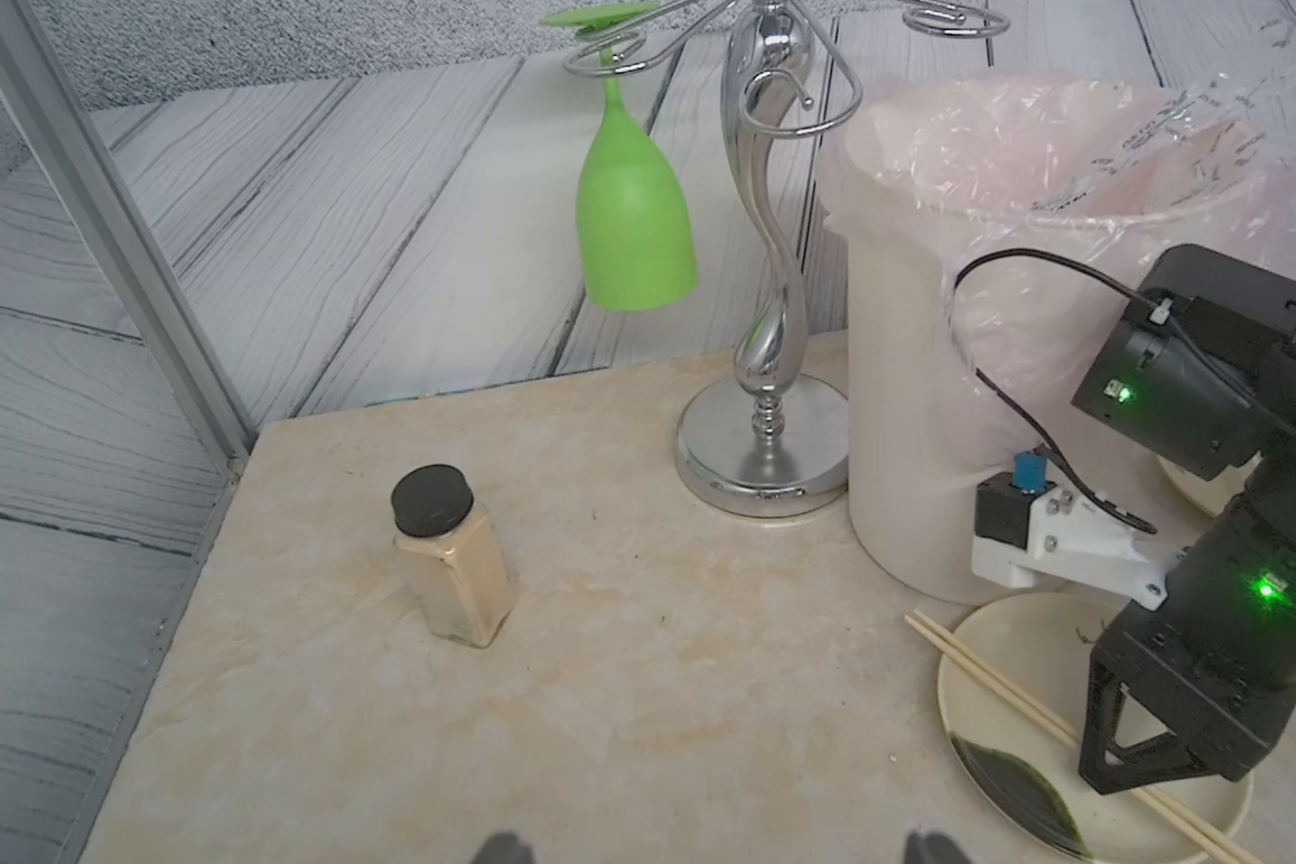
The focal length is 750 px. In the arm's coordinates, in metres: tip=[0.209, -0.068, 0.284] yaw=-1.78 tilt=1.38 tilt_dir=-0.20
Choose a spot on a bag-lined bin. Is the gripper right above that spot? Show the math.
Bag-lined bin: pixel (912, 421)
Where the gripper would land: below the image
Gap right in the image ≈ 0.108 m
Gap up in the image ≈ 0.271 m
Image right, in the arm's axes = (cos(yaw), sin(yaw)) = (cos(-1.78), sin(-1.78)) = (-0.208, -0.978)
Image up, in the arm's axes = (-sin(yaw), cos(yaw)) = (0.978, -0.208)
Move = gap right × image right + gap up × image up = 0.108 × (-0.208, -0.978) + 0.271 × (0.978, -0.208) = (0.243, -0.162) m
Target = tip + move = (0.209, -0.068) + (0.243, -0.162) = (0.452, -0.230) m
Length of the move = √(0.243² + (-0.162)²) = 0.292 m
Lined up (within 0.02 m)? 0.292 ≥ 0.02, so no
